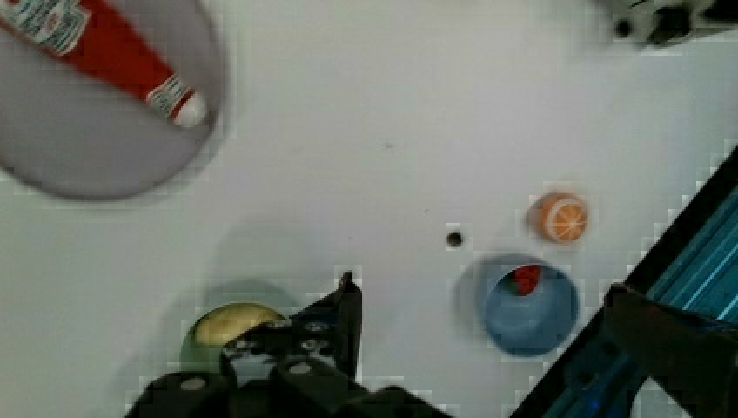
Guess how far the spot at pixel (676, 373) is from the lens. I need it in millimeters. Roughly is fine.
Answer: The z-distance from the camera to the spot at pixel (676, 373) is 137 millimetres.
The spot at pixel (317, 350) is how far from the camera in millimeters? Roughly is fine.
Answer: From the viewpoint of this photo, the spot at pixel (317, 350) is 114 millimetres away.
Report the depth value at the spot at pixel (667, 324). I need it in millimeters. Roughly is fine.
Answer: The camera sees the spot at pixel (667, 324) at a depth of 141 millimetres.
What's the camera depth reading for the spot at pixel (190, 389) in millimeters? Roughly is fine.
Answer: The distance between the lens and the spot at pixel (190, 389) is 94 millimetres.
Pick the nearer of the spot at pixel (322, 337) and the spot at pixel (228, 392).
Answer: Comparing the spot at pixel (322, 337) with the spot at pixel (228, 392), the nearer to the camera is the spot at pixel (228, 392).
